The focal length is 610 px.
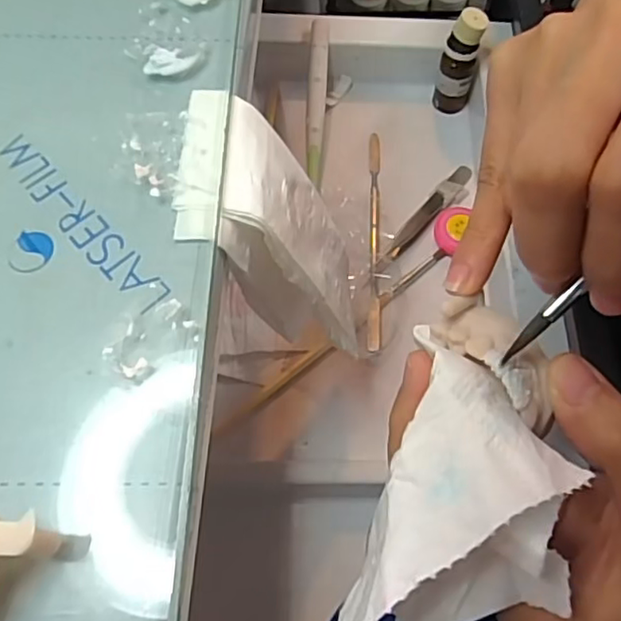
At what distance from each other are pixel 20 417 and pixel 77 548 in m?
0.036

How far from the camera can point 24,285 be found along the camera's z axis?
0.180 m

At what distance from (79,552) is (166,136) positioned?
0.116 meters

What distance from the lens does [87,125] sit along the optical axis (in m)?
0.199

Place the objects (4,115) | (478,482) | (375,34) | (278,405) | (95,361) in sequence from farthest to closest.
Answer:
(375,34) > (278,405) > (4,115) > (95,361) > (478,482)

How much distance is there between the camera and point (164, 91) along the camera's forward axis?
8.04 inches

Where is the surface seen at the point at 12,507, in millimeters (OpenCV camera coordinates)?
(-68, 45, 155)

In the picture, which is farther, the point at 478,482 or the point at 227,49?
the point at 227,49

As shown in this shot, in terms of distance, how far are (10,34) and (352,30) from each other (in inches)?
9.88

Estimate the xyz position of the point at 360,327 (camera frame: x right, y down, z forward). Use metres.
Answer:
(0.029, 0.009, 0.347)

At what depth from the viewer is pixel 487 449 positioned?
0.492ft

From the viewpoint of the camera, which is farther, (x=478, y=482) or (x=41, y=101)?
(x=41, y=101)

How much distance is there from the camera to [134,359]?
0.168 m

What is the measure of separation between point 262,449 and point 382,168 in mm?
194

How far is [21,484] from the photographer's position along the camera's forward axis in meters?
0.158

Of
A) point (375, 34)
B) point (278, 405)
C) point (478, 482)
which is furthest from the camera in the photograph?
point (375, 34)

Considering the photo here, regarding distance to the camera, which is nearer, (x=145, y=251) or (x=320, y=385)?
(x=145, y=251)

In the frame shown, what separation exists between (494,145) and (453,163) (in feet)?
0.778

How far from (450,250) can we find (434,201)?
3.7 centimetres

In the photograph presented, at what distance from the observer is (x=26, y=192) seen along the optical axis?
0.628 ft

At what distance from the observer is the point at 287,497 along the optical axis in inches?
12.50

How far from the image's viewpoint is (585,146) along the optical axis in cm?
12.6

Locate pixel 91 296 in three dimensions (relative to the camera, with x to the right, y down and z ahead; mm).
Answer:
(-60, -4, 177)
